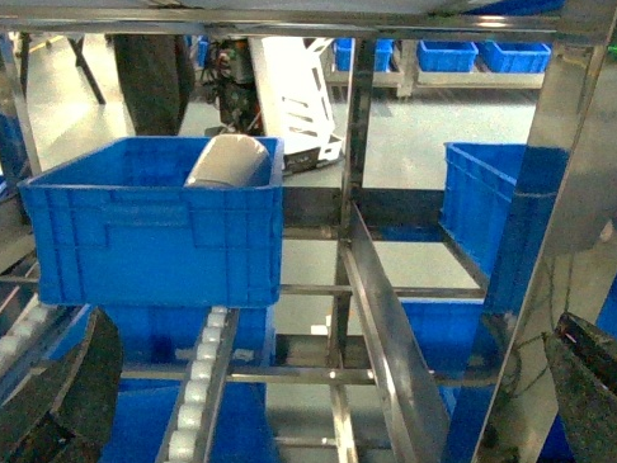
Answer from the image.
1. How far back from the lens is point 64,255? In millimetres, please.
628
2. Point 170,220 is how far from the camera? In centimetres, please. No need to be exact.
61
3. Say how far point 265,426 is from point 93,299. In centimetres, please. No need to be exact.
39
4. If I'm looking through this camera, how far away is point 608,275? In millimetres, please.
233
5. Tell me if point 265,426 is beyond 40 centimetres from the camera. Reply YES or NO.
YES.
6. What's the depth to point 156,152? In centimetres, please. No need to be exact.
100
